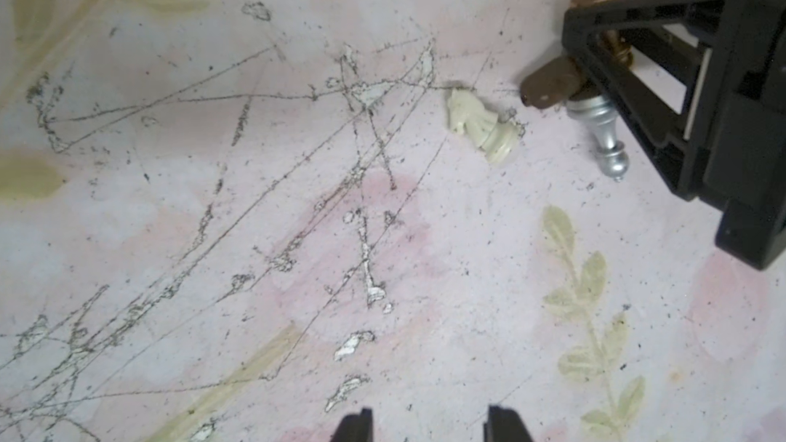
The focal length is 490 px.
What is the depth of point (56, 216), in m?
0.172
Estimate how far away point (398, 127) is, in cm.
20.0
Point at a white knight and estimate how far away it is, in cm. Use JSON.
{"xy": [477, 121], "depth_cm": 20.3}
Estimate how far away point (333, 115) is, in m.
0.193
